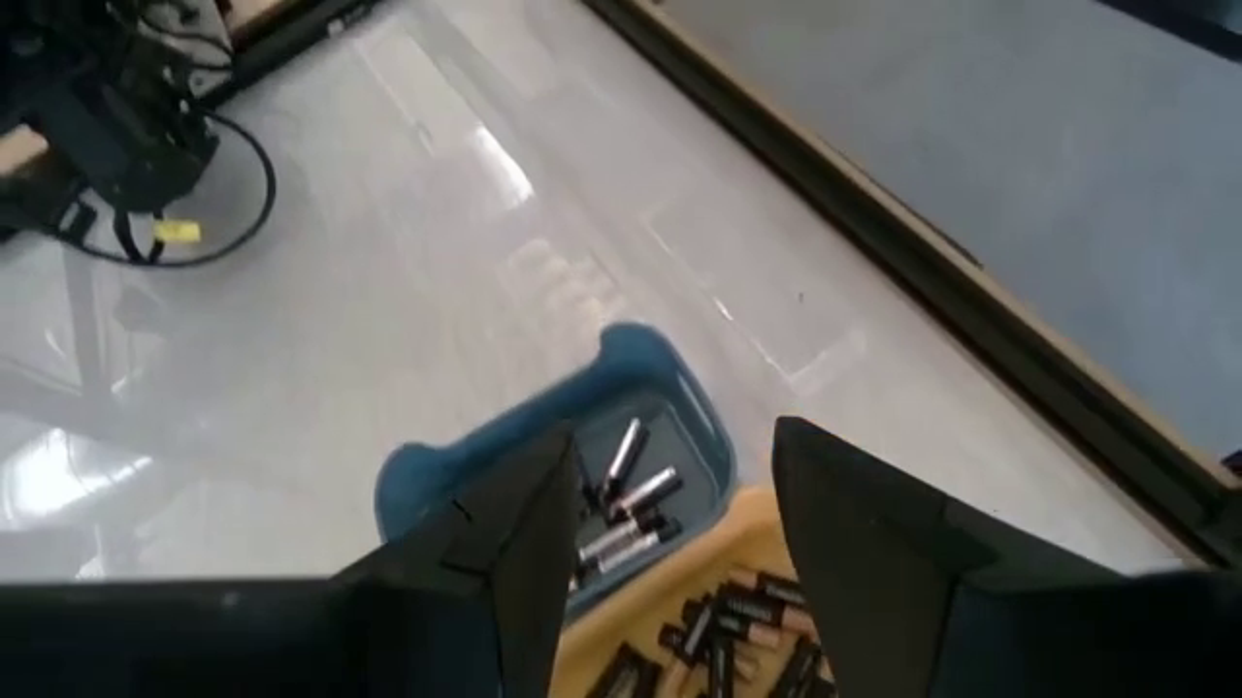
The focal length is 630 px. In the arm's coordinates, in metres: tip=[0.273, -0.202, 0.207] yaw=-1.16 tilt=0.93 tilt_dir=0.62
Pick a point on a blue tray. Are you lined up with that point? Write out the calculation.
Blue tray: at (635, 384)
Going straight down, the gripper lands at: (761, 618)
Gap right in the picture ≈ -0.051 m
Gap up in the picture ≈ 0.115 m
Picture right, in the arm's axes = (cos(yaw), sin(yaw)) = (cos(-1.16), sin(-1.16)) = (0.399, -0.917)
Picture up, in the arm's axes = (-sin(yaw), cos(yaw)) = (0.917, 0.399)
Move = gap right · picture right + gap up · picture up = -0.051 · (0.399, -0.917) + 0.115 · (0.917, 0.399) = (0.085, 0.093) m
Goal = tip + move = (0.273, -0.202) + (0.085, 0.093) = (0.358, -0.109) m
Distance to move = √(0.085² + 0.093²) = 0.126 m
Lined up (within 0.02 m)? 0.126 ≥ 0.02, so no
